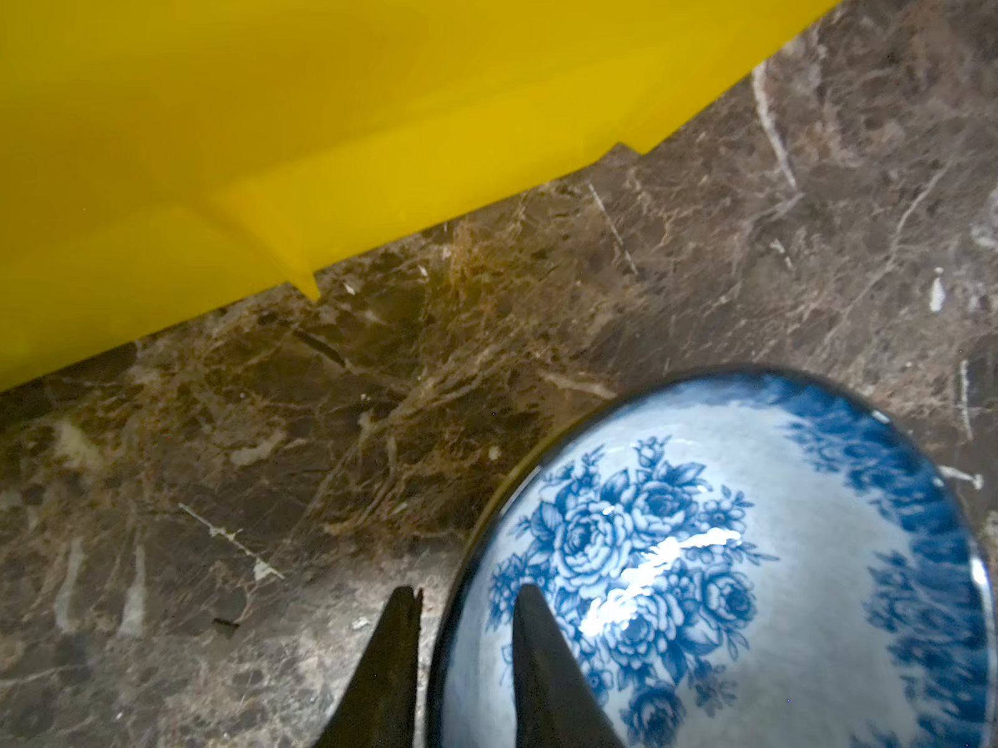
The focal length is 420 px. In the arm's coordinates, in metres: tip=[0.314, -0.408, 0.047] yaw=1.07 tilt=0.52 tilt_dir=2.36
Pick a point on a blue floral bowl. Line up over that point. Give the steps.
Blue floral bowl: pixel (737, 536)
Where the gripper would land: (462, 616)
Error right in the image ~ 0.082 m
Error up in the image ~ 0.007 m
Image right, in the arm's axes = (cos(yaw), sin(yaw)) = (cos(1.07), sin(1.07)) = (0.480, 0.877)
Image up, in the arm's axes = (-sin(yaw), cos(yaw)) = (-0.877, 0.480)
Move = error right * image right + error up * image up = 0.082 * (0.480, 0.877) + 0.007 * (-0.877, 0.480) = (0.033, 0.075) m
Target = tip + move = (0.314, -0.408) + (0.033, 0.075) = (0.347, -0.333) m
Distance to move = sqrt(0.033**2 + 0.075**2) = 0.082 m
Already lined up (within 0.02 m)? 0.082 >= 0.02, so no
